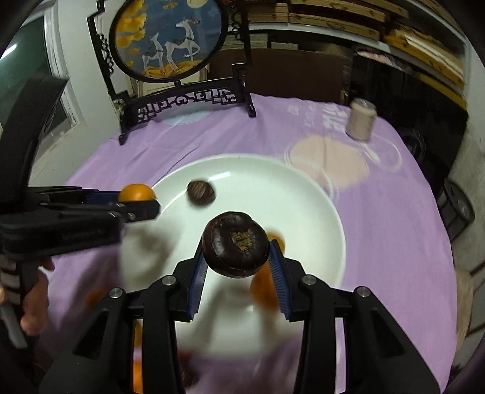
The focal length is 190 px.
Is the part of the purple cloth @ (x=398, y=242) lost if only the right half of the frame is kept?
No

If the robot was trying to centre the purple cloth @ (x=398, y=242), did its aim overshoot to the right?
No

